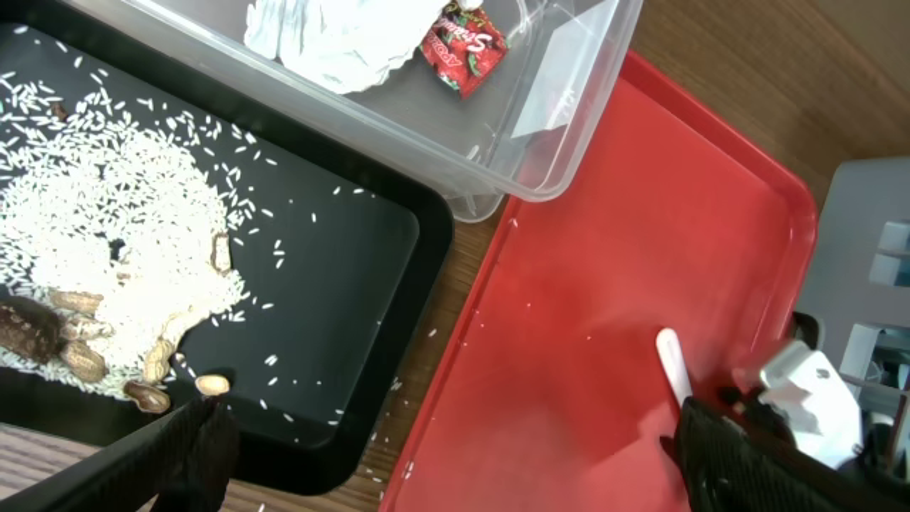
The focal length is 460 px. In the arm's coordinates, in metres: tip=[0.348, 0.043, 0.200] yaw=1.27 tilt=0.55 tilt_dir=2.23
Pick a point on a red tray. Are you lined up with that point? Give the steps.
Red tray: pixel (671, 243)
Going straight down, the gripper lands at: (345, 305)
Gap right in the picture ~ 0.265 m
Gap up in the picture ~ 0.043 m
Picture right, in the arm's axes = (cos(yaw), sin(yaw)) = (cos(1.27), sin(1.27)) = (0.296, 0.955)
Picture up, in the arm's axes = (-sin(yaw), cos(yaw)) = (-0.955, 0.296)
Move = gap right * picture right + gap up * picture up = 0.265 * (0.296, 0.955) + 0.043 * (-0.955, 0.296) = (0.037, 0.266) m
Target = tip + move = (0.348, 0.043) + (0.037, 0.266) = (0.385, 0.309) m
Length of the move = sqrt(0.037**2 + 0.266**2) = 0.269 m
Lined up (within 0.02 m)? 0.269 >= 0.02, so no
